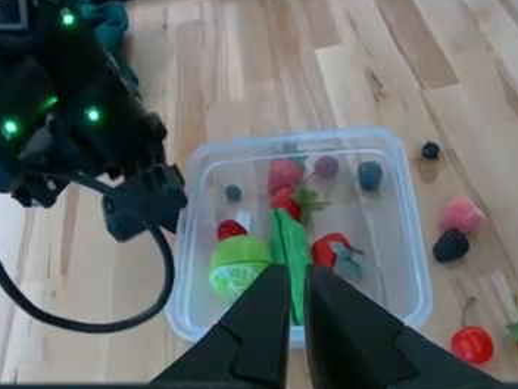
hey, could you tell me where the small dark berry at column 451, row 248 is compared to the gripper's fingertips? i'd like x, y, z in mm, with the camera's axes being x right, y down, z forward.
(138, 13, 258)
